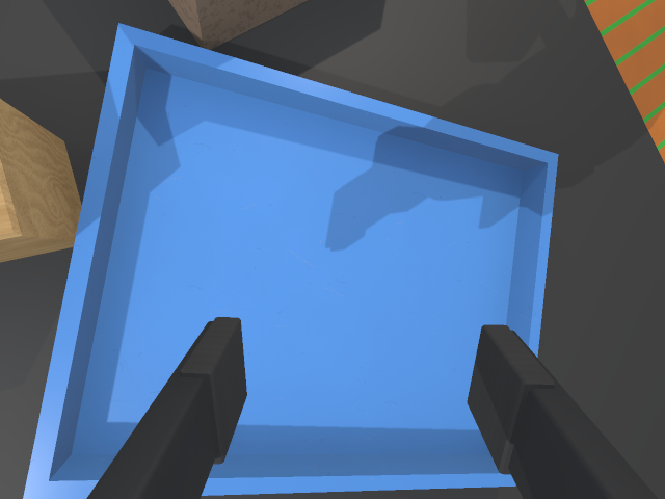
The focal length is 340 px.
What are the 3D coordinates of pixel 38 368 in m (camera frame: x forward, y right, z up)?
(0.126, -0.111, -0.045)

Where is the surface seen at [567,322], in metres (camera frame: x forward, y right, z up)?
(0.195, 0.137, -0.043)

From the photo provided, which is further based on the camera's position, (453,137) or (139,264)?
(453,137)

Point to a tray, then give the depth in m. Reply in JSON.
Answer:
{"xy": [309, 265], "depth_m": 0.152}

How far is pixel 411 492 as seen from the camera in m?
0.166

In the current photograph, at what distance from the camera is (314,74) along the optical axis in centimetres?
15.8

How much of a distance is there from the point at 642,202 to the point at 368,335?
202 mm

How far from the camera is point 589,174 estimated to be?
7.98 inches

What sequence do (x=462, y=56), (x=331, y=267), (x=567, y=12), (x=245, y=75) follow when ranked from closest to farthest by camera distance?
(x=245, y=75), (x=331, y=267), (x=462, y=56), (x=567, y=12)

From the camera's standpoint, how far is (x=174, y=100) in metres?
0.139

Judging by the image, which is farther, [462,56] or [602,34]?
[602,34]

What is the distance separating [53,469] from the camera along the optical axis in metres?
0.113

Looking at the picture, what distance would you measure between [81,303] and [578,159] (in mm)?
258

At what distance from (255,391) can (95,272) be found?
78 millimetres

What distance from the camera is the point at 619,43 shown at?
213 mm

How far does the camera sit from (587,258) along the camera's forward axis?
200 millimetres

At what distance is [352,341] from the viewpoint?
15.7 centimetres

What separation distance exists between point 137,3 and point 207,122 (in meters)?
0.055
